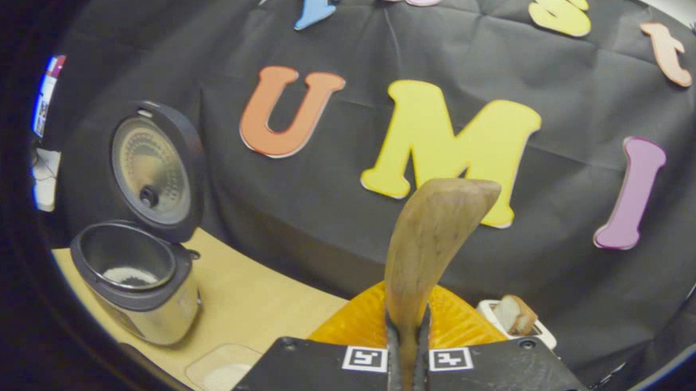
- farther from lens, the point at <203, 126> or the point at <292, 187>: The point at <203, 126>
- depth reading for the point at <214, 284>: 54.7 cm
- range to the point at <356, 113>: 60.1 cm
